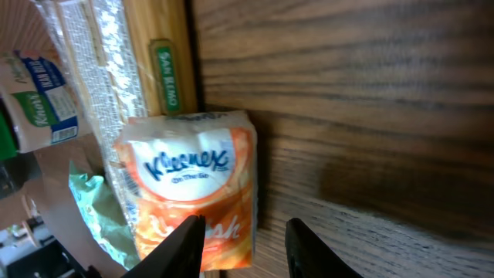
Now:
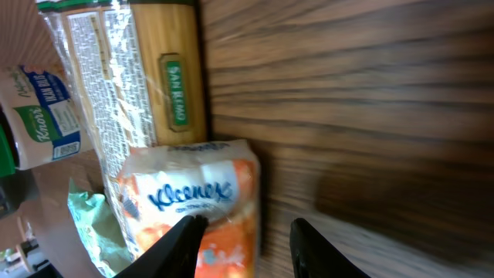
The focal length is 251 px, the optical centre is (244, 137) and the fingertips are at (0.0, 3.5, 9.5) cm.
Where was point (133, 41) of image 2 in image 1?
[123, 27]
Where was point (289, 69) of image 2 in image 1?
[273, 64]
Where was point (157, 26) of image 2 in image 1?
[146, 11]
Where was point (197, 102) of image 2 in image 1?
[188, 90]
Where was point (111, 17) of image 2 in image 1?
[101, 3]
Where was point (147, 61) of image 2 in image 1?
[137, 47]
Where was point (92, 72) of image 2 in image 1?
[86, 59]
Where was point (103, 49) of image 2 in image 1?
[94, 36]
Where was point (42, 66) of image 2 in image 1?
[36, 51]
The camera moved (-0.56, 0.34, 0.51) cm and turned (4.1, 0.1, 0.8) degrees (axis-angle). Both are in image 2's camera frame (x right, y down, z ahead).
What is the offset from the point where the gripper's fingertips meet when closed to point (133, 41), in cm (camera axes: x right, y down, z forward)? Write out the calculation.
In image 1: (123, 27)
Lens distortion: small
Without the rotation = (123, 27) rotated by (-4.1, -0.1, -0.8) degrees = (124, 49)
Parallax in x = 124 - 133 = -9 px, too small to triangulate
Depth by eye ~ 9.6 cm
Right of the camera = (x - centre x) * depth / focal length = (133 - 244) * 9.6 / 251 = -4.2 cm
Down from the camera = (y - centre y) * depth / focal length = (41 - 137) * 9.6 / 251 = -3.7 cm
Offset = (right, down, depth) - fingertips = (-4.2, -3.7, 9.6) - (0.0, 3.5, 9.5) = (-4.2, -7.2, 0.1) cm
Would closing now pinch that exact spot? no
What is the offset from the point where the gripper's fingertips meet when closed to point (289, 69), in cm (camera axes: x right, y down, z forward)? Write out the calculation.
In image 1: (273, 64)
Lens distortion: small
Without the rotation = (273, 64) rotated by (-4.1, -0.1, -0.8) degrees = (271, 83)
Parallax in x = 271 - 289 = -18 px
Pixels from centre = 271 - 244 = 27 px
Depth = (focal length * move right - pixels from centre * move ahead) / parallax = (251 * (-0.56) - 27 * 0.51) / (-18) = (-140.56 - 13.77) / (-18) = -154.33 / (-18) = 8.6 cm
Right of the camera = (x - centre x) * depth / focal length = (289 - 244) * 8.6 / 251 = 1.5 cm
Down from the camera = (y - centre y) * depth / focal length = (69 - 137) * 8.6 / 251 = -2.3 cm
Offset = (right, down, depth) - fingertips = (1.5, -2.3, 8.6) - (0.0, 3.5, 9.5) = (1.5, -5.8, -0.9) cm
Would closing now pinch that exact spot? no
